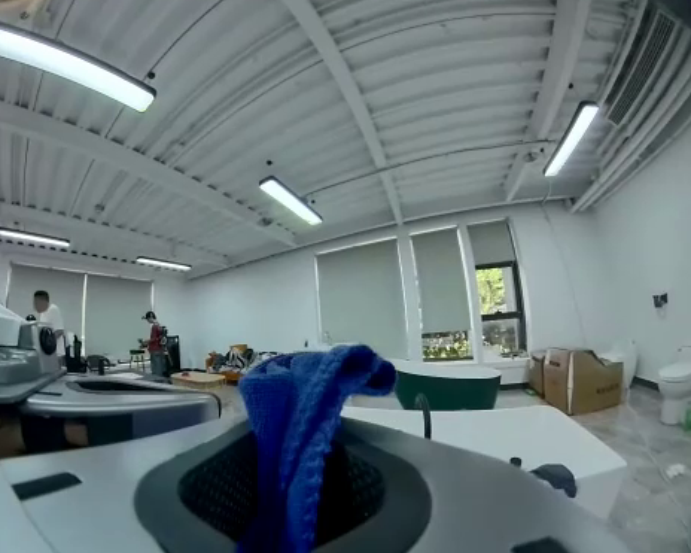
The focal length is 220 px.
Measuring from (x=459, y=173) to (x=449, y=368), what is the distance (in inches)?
93.92

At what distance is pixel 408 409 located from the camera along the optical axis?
2.129 m

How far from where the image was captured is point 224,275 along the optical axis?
4.514 m

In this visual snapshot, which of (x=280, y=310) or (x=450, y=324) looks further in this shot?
(x=280, y=310)

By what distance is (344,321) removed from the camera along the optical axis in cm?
400.7

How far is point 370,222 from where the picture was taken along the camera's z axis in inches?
150.68

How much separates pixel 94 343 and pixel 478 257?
7.265 m

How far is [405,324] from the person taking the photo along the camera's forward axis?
3738 mm

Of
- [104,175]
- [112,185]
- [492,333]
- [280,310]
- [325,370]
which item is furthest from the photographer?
[280,310]

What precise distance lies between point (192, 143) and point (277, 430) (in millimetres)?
2491

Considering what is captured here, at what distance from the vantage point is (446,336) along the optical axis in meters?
3.566

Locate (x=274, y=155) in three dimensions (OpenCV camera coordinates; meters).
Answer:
(-0.678, -1.276, 2.162)

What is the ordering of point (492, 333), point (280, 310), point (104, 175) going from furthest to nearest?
point (280, 310) → point (492, 333) → point (104, 175)

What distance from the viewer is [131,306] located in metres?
3.472

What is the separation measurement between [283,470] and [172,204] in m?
3.449

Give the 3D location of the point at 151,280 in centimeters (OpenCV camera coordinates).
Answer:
(-426.7, -1.1, 386.3)

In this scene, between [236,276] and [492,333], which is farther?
[236,276]

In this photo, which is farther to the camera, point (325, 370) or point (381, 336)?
point (381, 336)

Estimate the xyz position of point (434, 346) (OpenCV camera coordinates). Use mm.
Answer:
(1470, 1095, 3598)

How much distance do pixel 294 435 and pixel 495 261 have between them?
415.4cm

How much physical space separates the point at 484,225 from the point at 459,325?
1.618 m

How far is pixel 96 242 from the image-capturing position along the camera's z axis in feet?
8.204

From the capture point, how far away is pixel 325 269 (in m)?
4.217
